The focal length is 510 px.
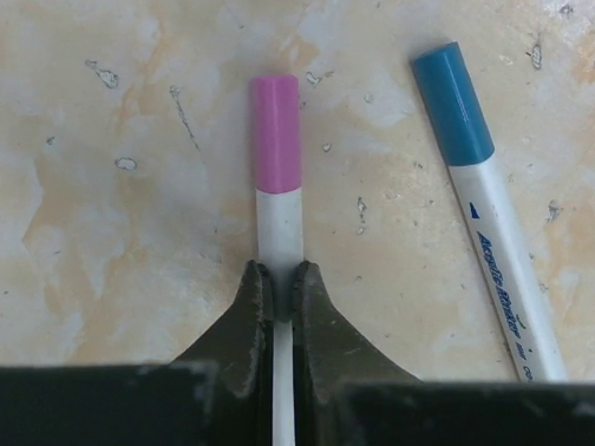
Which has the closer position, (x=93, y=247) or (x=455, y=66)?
(x=455, y=66)

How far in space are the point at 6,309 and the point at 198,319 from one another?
0.205 feet

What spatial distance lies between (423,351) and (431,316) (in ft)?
0.038

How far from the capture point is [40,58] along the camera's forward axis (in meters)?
0.138

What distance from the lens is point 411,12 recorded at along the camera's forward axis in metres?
0.131

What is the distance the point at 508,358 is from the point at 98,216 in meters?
0.132

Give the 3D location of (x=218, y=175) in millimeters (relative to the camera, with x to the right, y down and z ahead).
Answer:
(-23, -14, 145)

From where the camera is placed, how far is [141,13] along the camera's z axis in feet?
0.437

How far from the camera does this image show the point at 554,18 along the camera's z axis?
0.130 m

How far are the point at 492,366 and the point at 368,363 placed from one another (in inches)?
3.78

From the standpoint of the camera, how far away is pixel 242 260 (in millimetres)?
152

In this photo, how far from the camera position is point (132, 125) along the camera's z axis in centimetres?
14.2

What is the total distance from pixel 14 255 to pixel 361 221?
107 millimetres

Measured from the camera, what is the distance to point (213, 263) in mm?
153

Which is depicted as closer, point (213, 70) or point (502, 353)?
point (213, 70)

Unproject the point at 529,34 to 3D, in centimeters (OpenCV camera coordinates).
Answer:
(6.0, -4.9, 13.1)

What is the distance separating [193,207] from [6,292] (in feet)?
0.222

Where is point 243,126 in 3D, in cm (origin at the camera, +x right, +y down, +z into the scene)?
(-1.5, -2.7, 14.1)

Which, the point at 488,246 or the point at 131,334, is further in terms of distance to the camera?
the point at 131,334

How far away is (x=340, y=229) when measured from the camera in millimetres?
148

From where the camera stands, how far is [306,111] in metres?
0.139
